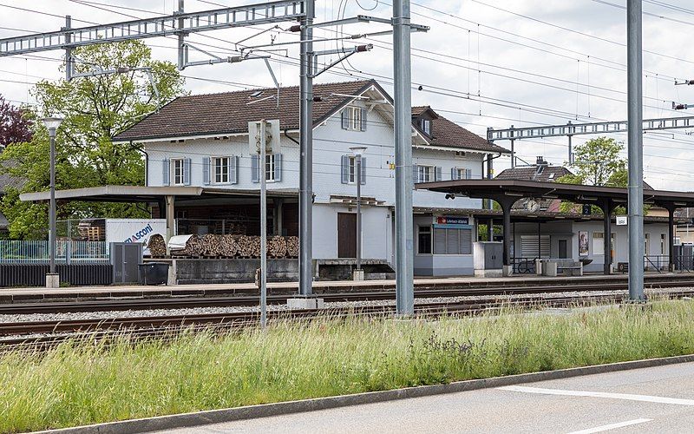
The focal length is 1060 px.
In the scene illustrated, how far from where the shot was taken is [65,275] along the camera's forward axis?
1521 inches

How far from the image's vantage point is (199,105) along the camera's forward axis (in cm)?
5800

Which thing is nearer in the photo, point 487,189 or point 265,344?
point 265,344

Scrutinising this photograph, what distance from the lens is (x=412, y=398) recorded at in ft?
38.8

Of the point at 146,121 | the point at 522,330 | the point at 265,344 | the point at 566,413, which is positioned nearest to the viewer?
the point at 566,413

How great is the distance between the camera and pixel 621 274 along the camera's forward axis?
58375 millimetres

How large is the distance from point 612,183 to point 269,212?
32438 mm

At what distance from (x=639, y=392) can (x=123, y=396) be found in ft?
19.3

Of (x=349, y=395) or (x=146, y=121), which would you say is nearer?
(x=349, y=395)

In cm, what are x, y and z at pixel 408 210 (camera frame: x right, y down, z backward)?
(95, -10, -1650)

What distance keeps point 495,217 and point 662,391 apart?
47721 mm

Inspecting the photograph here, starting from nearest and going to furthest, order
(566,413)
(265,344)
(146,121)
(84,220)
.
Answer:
1. (566,413)
2. (265,344)
3. (84,220)
4. (146,121)

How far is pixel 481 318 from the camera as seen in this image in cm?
1722

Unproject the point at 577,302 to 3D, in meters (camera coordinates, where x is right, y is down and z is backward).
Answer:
(5.31, 1.97, -24.44)

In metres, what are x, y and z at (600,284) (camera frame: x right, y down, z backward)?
(10.59, 2.80, -44.25)

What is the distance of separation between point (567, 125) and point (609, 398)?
48.9 m

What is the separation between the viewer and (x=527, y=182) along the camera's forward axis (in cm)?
4747

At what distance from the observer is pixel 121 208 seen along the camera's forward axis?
194ft

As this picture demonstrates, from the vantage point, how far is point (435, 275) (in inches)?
2180

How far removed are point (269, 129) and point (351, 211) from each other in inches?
1449

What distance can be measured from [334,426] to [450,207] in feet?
162

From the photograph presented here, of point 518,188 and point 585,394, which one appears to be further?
point 518,188

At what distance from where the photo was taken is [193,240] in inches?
1656
